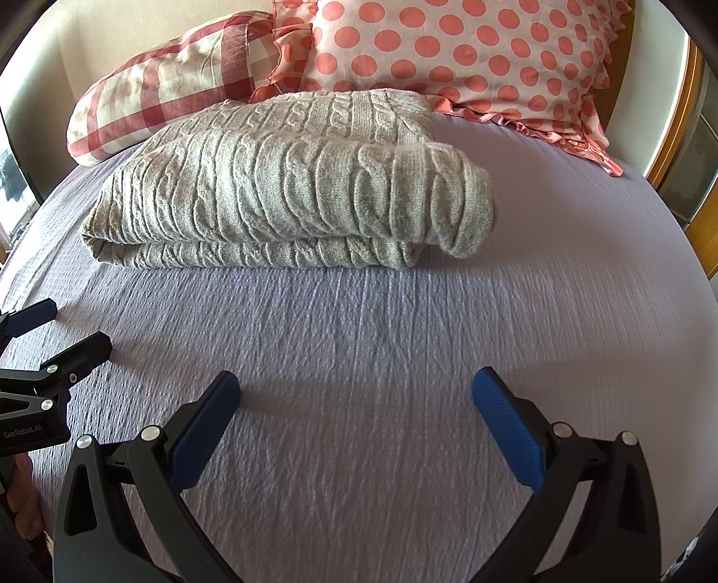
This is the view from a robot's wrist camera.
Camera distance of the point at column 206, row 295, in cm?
13.5 cm
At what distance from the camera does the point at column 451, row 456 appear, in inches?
3.7 in
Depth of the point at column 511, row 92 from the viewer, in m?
0.246 m
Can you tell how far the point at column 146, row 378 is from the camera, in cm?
10.5 cm
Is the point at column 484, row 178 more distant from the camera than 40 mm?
yes
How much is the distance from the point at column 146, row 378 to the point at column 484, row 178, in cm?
17.4 cm
